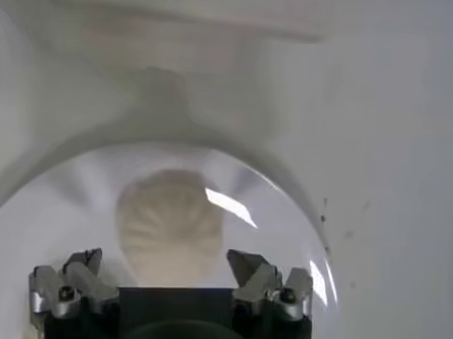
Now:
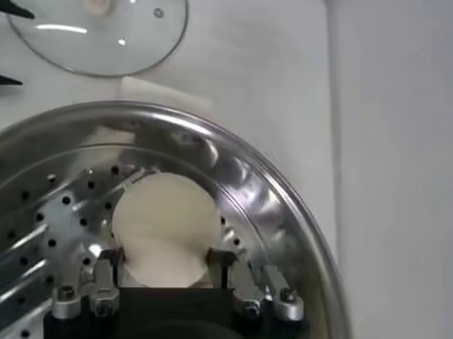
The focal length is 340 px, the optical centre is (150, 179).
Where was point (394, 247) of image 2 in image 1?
out of view
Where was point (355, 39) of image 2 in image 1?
out of view
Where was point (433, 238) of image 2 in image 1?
out of view
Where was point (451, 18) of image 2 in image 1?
out of view
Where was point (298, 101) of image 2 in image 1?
out of view
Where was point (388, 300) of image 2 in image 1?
out of view
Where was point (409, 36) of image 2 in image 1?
out of view
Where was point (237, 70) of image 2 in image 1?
out of view
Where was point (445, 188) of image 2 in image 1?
out of view
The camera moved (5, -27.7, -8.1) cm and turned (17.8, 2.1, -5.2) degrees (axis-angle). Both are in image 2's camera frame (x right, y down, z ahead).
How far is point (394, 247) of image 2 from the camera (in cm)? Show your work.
Same point in image 1: out of view, so can't triangulate
Depth by eye ≈ 40.7 cm
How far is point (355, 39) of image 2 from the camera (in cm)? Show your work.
Same point in image 1: out of view, so can't triangulate
Depth by eye ≈ 51.3 cm
